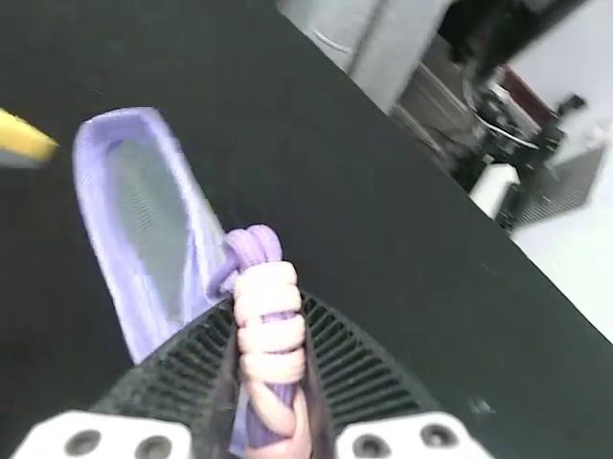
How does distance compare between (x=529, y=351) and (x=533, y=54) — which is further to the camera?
(x=533, y=54)

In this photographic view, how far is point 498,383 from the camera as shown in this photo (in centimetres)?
40.8

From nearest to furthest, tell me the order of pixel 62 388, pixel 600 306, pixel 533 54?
pixel 62 388
pixel 600 306
pixel 533 54

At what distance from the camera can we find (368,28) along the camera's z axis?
0.622m

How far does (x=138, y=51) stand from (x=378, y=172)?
244 mm

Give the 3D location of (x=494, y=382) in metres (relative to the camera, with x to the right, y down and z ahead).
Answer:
(0.181, 0.148, 0.407)

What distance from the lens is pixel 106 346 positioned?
31.1 cm

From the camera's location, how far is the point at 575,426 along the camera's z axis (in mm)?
423

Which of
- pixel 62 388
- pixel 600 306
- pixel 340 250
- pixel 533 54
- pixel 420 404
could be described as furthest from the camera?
pixel 533 54

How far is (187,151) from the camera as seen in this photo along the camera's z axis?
1.206 feet

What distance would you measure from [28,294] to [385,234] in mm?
293

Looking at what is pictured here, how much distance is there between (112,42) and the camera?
371 mm

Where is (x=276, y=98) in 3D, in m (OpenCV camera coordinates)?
(-0.023, -0.120, 0.411)

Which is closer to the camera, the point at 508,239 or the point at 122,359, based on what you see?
the point at 122,359

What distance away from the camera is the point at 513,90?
1.609 meters

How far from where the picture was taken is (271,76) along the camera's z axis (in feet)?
1.363

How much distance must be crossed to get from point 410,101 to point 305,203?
1181mm

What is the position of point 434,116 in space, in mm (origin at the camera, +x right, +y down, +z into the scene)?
(448, -364, 1464)

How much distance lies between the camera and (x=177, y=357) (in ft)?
0.331

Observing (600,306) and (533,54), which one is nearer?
(600,306)

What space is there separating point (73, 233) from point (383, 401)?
0.298 meters

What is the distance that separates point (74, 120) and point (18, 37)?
8.1 cm

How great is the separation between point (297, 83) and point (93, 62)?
17.9 cm
